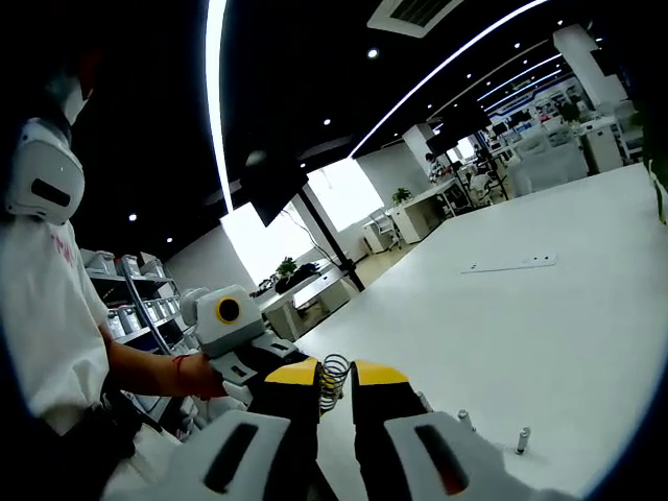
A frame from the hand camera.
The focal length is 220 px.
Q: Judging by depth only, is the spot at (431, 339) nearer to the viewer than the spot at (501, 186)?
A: yes
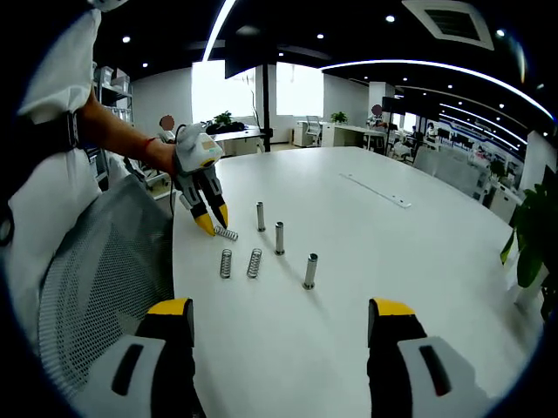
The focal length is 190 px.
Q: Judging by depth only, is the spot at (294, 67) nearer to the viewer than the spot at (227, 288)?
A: no
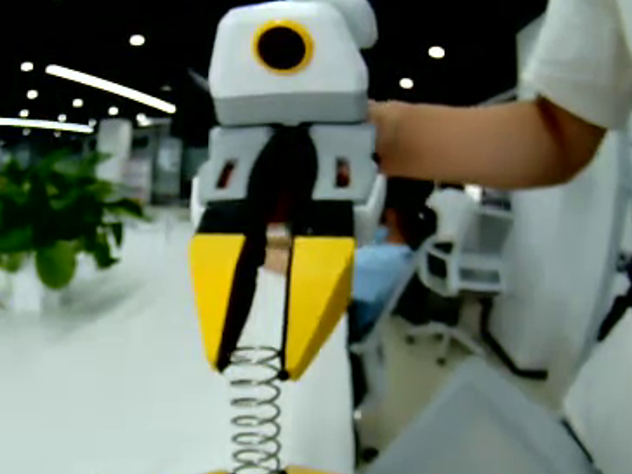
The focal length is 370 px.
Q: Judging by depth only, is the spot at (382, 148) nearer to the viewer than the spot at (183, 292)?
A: yes
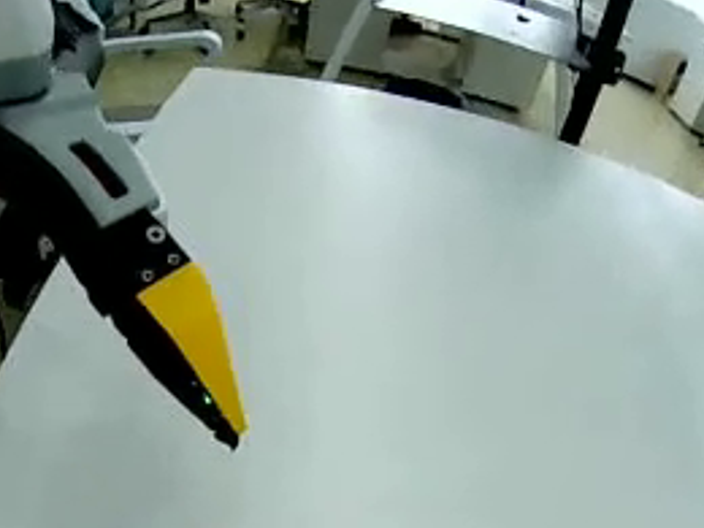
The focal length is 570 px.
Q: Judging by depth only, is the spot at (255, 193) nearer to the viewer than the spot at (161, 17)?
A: yes
